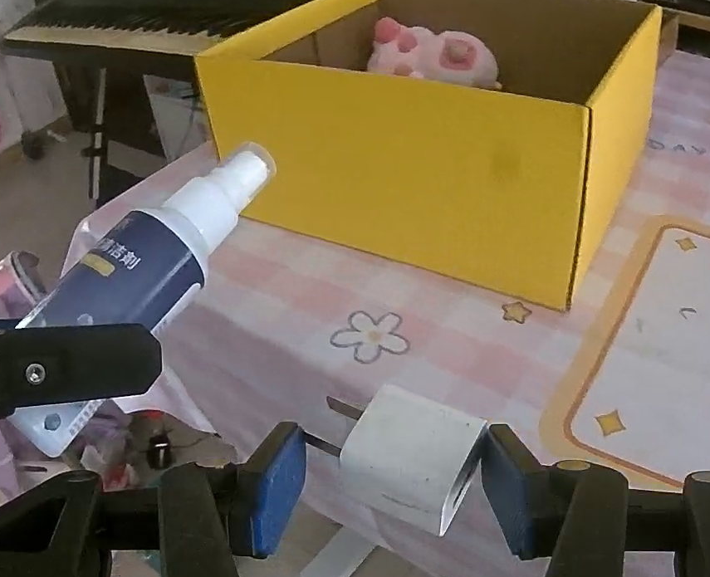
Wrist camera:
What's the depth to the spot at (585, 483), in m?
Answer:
I'd say 0.084 m.
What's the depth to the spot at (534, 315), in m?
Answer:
I'd say 0.321 m.
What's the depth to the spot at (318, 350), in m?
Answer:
I'd say 0.320 m.
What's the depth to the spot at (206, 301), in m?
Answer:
I'd say 0.362 m.
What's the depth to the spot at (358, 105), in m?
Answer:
I'd say 0.309 m.
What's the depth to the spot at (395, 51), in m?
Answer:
I'd say 0.459 m.
